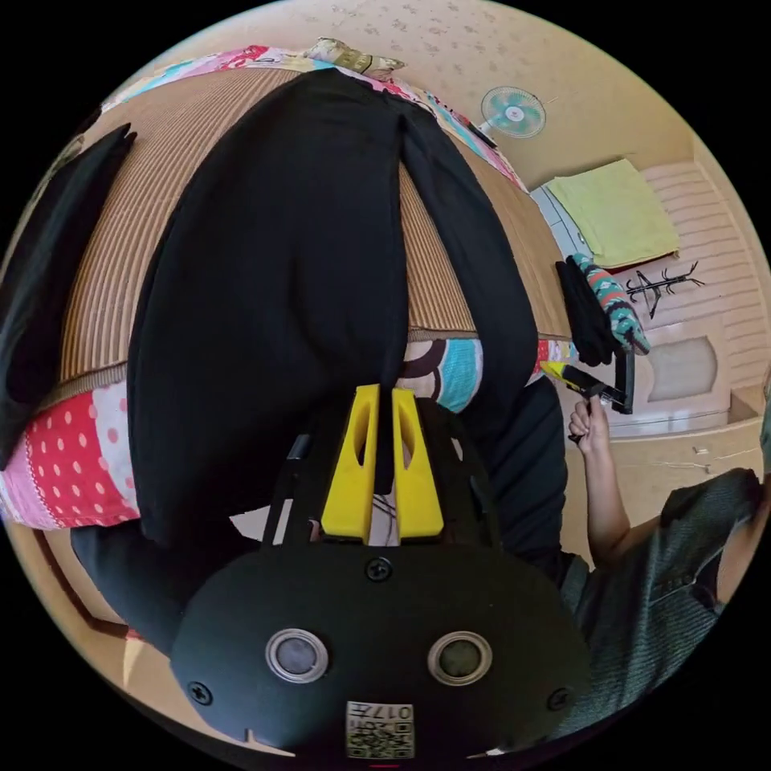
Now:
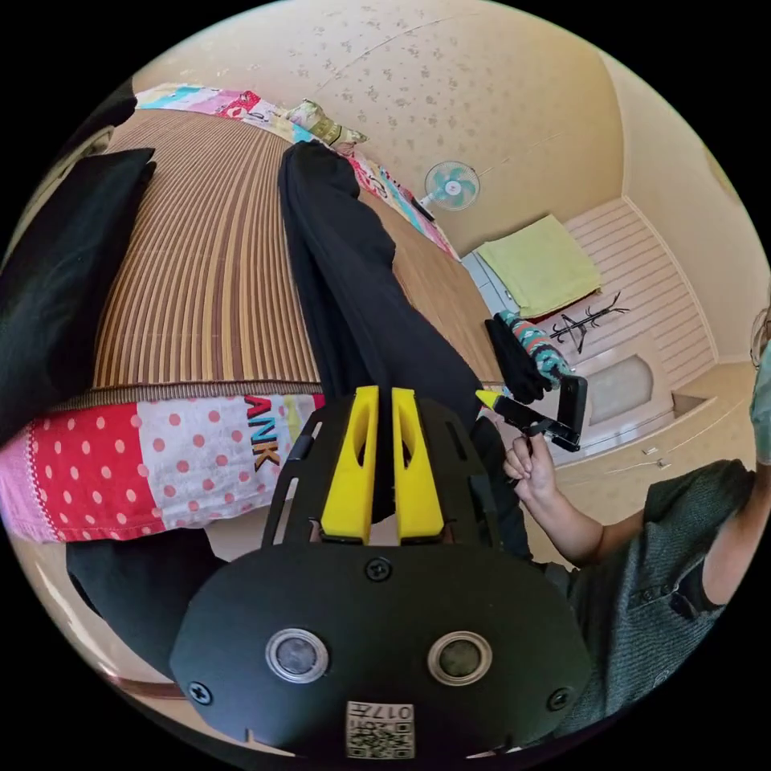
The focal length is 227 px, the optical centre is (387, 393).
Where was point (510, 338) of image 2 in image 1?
[583, 287]
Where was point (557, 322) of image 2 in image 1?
[632, 278]
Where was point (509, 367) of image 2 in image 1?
[578, 321]
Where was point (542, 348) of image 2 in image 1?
[619, 305]
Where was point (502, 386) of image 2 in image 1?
[569, 342]
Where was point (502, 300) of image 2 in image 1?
[574, 243]
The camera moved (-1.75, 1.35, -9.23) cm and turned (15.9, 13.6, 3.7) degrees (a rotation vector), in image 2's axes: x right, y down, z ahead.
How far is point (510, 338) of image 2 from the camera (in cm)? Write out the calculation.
In image 1: (583, 287)
Lens distortion: too large to triangulate
Depth ≈ 98.1 cm
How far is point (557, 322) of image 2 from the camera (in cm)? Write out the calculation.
In image 1: (632, 278)
Lens distortion: too large to triangulate
Depth ≈ 199.0 cm
